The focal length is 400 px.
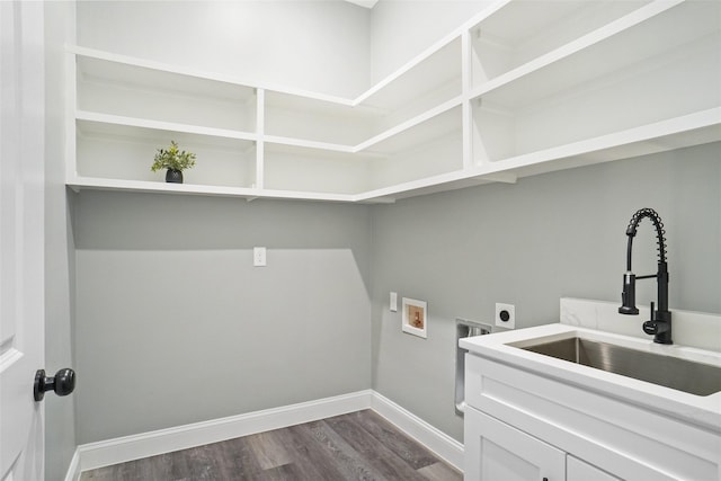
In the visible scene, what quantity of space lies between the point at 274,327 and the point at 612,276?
1.92 metres

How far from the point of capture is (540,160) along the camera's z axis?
4.48ft

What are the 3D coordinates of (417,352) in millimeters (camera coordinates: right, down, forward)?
(350, 686, 2471)

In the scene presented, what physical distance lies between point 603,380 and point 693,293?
568mm

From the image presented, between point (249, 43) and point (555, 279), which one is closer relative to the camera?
point (555, 279)

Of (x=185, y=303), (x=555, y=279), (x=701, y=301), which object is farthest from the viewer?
(x=185, y=303)

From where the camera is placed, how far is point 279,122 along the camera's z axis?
8.63 feet

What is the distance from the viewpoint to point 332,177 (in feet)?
9.25

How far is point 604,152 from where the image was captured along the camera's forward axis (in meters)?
1.25

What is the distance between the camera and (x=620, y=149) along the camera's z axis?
1.22m

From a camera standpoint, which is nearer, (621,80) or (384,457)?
(621,80)

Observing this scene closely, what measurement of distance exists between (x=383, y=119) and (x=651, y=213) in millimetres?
1929

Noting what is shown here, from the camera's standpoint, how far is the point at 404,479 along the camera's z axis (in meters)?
2.03

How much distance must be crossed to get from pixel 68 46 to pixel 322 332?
6.86 ft

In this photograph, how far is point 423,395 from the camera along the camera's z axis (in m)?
2.41

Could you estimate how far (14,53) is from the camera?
70 centimetres

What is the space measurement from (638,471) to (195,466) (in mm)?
2071

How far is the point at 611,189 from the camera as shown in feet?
4.89

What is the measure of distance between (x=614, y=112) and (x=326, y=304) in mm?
1985

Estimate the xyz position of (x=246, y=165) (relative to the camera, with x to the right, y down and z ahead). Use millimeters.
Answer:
(-719, -474, 2523)

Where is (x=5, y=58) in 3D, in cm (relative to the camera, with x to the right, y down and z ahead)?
(-58, -30, 66)

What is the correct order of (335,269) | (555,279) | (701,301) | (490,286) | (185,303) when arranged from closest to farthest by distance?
(701,301) → (555,279) → (490,286) → (185,303) → (335,269)
